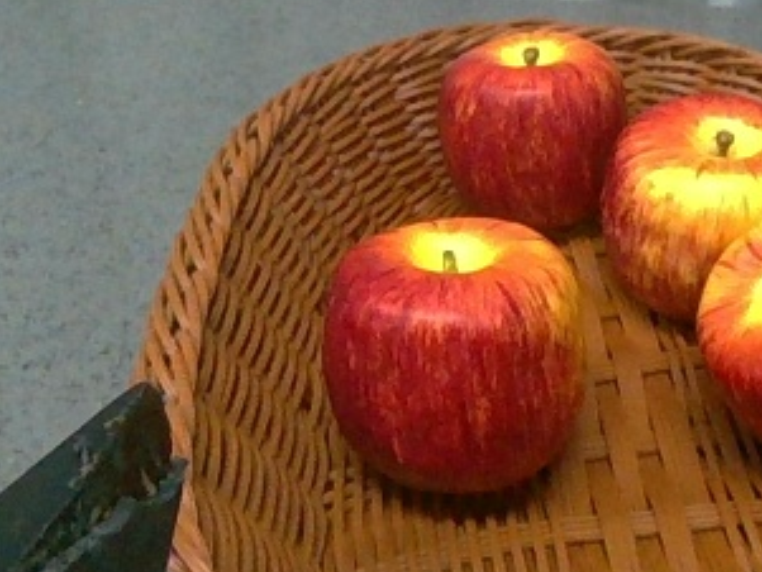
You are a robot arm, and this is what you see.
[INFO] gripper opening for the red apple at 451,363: 63 millimeters.
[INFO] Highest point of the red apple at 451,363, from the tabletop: 79 millimeters.
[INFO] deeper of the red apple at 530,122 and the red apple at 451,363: The red apple at 530,122.
